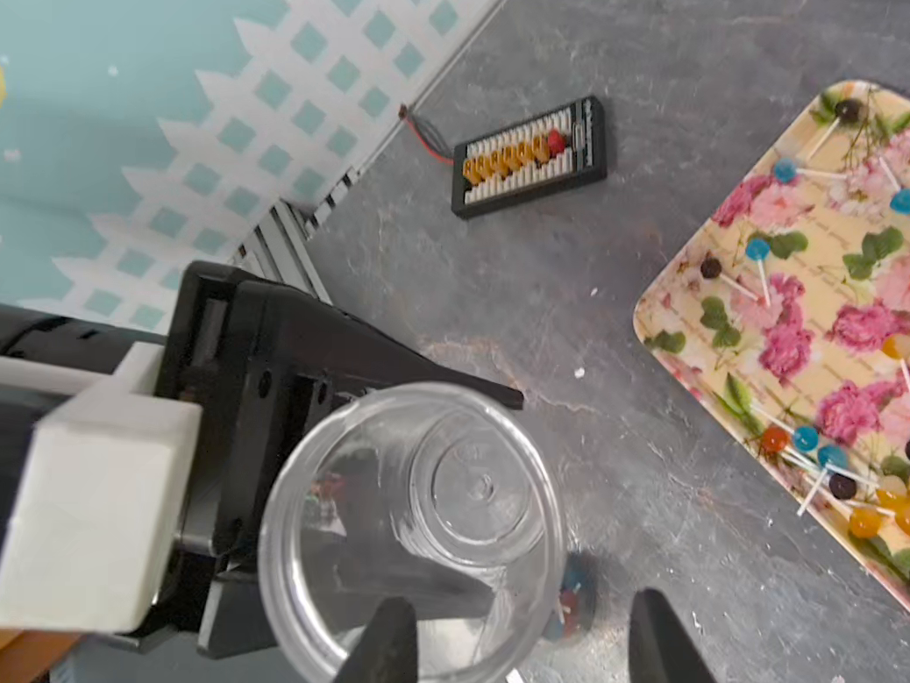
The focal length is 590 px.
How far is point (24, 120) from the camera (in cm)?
52.6
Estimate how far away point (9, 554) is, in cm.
8.9
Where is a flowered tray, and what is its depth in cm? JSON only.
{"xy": [788, 360], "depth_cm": 36.5}
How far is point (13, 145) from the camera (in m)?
0.533
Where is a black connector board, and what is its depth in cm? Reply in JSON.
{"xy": [543, 156], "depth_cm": 49.4}
